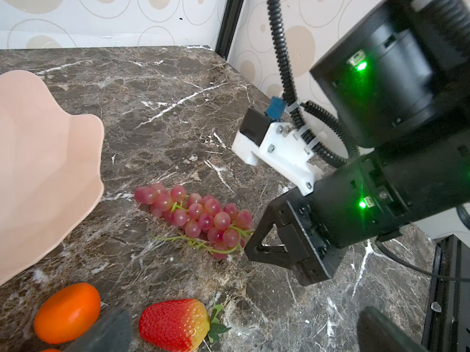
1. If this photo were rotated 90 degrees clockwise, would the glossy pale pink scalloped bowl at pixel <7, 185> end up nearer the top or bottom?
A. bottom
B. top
B.
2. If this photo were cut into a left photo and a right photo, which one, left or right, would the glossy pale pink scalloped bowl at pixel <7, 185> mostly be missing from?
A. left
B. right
B.
